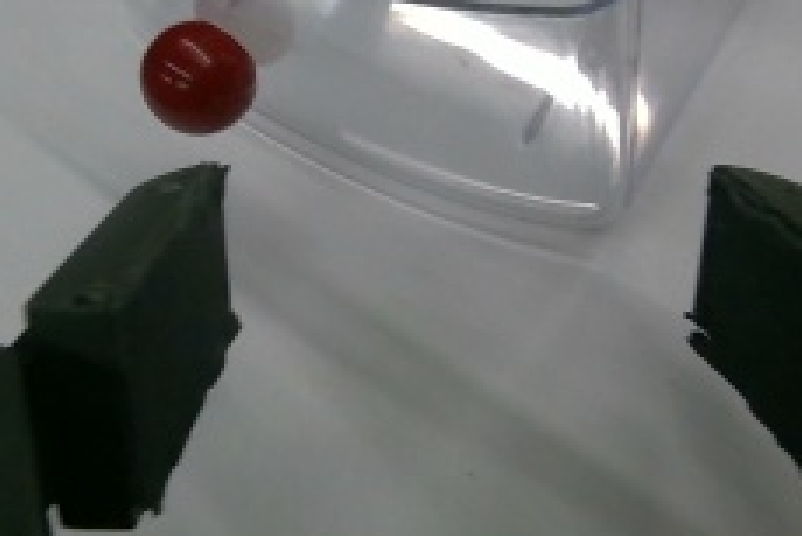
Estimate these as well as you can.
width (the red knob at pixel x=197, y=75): 0.016 meters.
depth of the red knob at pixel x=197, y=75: 0.111 meters.
